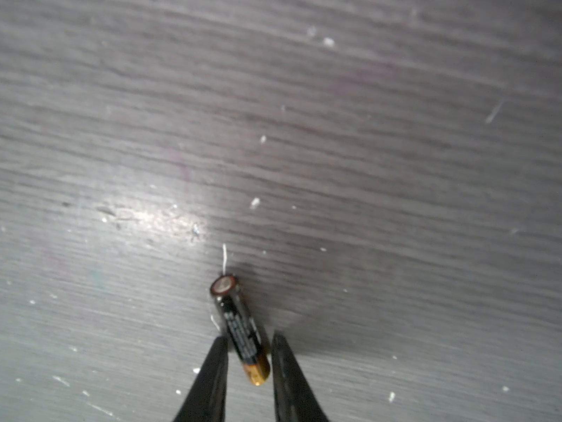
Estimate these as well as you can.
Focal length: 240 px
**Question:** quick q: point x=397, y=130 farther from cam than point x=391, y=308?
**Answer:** Nope.

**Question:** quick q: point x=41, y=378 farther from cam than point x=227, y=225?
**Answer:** Yep.

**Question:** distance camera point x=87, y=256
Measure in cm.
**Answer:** Roughly 7.7 cm from the viewpoint.

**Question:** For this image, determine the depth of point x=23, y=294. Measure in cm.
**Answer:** About 8.4 cm.

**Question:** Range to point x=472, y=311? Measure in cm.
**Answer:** It's 9.1 cm away.

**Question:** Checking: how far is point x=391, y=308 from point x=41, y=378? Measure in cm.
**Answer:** My estimate is 17.0 cm.

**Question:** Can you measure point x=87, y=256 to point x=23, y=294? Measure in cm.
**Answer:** Close to 4.1 cm.

